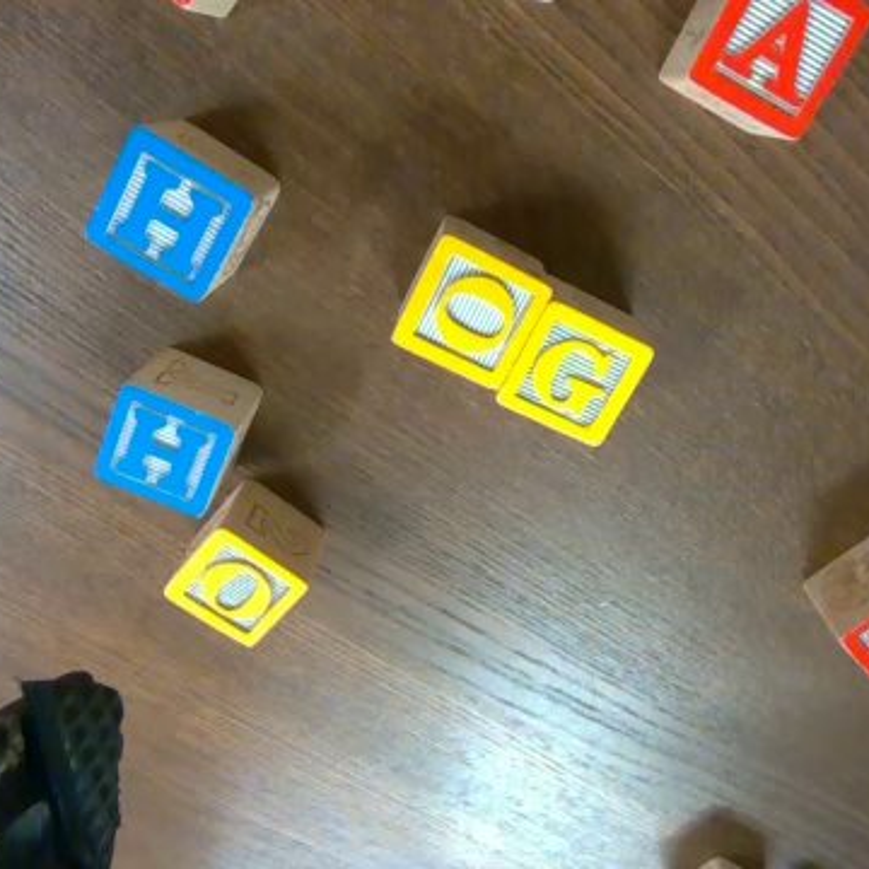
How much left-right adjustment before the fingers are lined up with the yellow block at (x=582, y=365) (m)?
right 0.02 m

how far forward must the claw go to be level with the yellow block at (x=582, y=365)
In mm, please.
~116 mm

